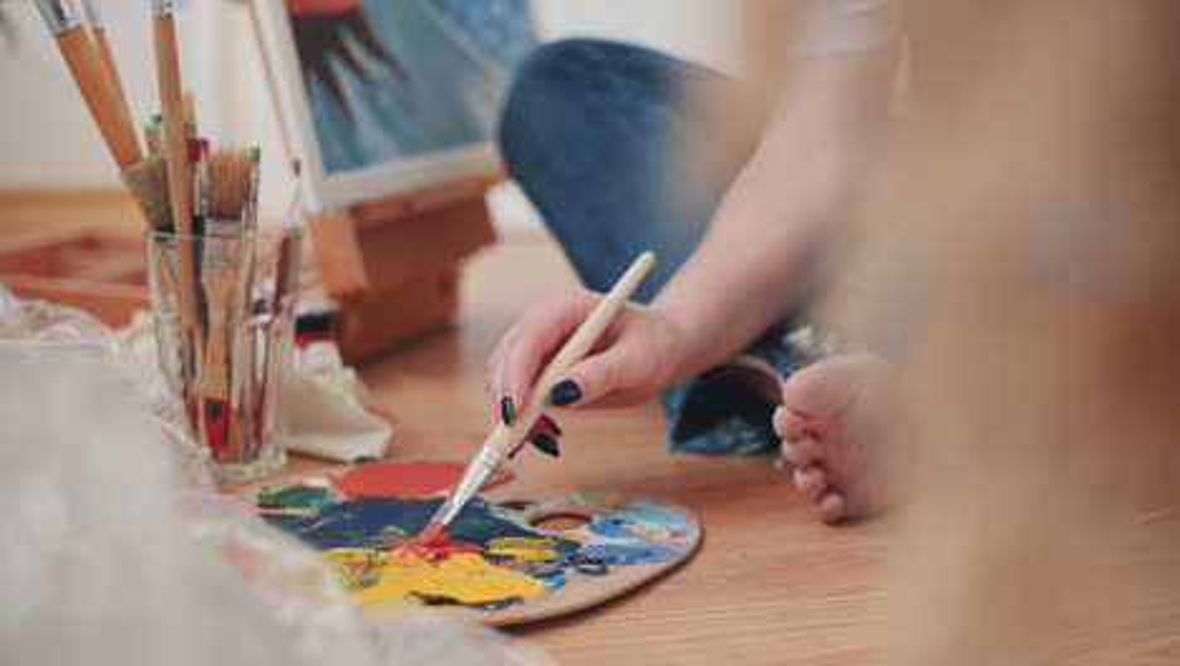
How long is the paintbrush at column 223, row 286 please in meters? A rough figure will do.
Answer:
Best guess, 0.2 meters.
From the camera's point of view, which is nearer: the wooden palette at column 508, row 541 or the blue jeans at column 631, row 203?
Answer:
It's the wooden palette.
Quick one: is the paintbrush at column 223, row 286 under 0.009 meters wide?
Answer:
No
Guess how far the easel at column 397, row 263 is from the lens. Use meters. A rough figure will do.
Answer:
The camera is 1.8 meters from the easel at column 397, row 263.
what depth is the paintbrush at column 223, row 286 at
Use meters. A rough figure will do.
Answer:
Around 1.3 meters.
